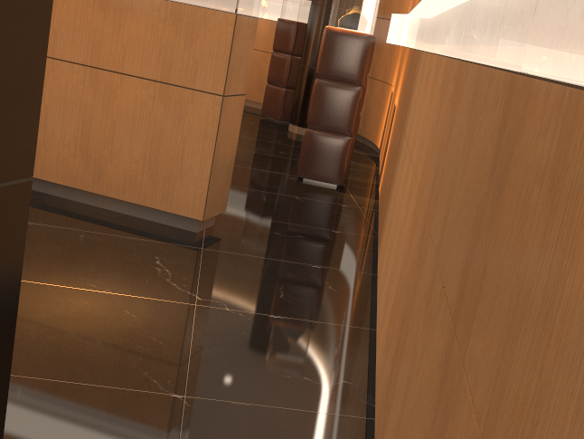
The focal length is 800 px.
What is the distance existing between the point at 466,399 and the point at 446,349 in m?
0.32

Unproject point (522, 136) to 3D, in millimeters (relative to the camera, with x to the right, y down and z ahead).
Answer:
(376, -135, 1287)

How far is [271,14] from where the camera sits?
42.4ft

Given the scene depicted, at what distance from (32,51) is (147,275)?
2.48 metres

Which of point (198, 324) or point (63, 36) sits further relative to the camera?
point (63, 36)

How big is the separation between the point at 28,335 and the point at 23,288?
548 mm

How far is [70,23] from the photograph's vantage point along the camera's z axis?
5.32 m

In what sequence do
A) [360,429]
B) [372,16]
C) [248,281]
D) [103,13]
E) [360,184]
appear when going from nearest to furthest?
1. [360,429]
2. [248,281]
3. [103,13]
4. [372,16]
5. [360,184]

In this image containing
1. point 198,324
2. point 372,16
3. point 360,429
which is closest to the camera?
point 360,429

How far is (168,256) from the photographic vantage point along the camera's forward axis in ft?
15.7

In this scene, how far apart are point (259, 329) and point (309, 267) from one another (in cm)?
121

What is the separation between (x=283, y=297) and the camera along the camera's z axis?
4.44 m

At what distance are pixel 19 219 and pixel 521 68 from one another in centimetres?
136

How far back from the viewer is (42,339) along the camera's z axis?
11.1 feet

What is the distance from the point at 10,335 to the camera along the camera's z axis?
224cm

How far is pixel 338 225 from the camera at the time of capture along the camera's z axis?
249 inches

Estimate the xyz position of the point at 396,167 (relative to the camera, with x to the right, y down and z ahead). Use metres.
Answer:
(0.68, -0.34, 5.17)

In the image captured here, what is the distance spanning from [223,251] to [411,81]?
5.69 feet

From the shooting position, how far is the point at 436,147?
274cm

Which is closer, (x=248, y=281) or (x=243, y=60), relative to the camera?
(x=248, y=281)

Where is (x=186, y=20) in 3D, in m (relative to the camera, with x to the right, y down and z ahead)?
(-0.66, -1.26, 5.08)

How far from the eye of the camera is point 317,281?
4819mm

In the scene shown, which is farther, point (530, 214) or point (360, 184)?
point (360, 184)
